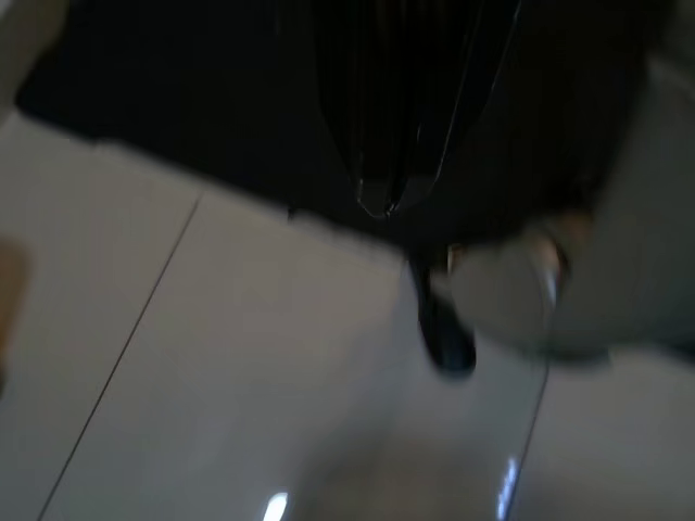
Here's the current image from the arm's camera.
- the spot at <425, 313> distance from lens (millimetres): 632
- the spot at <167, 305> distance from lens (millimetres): 636
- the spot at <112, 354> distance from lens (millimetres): 620
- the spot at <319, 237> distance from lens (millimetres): 663
